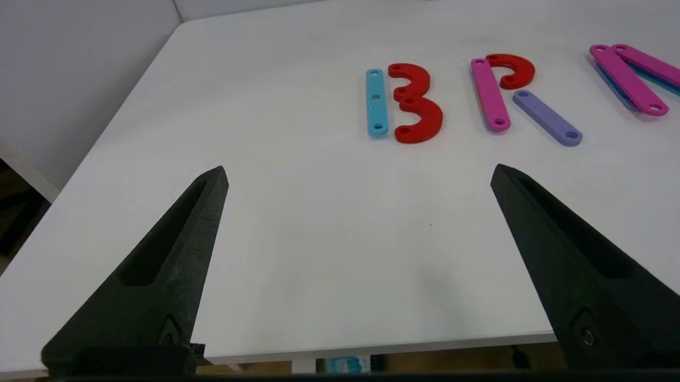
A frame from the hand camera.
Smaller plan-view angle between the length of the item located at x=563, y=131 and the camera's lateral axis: 74°
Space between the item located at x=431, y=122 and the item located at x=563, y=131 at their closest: 0.074 m
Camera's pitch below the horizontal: 48°
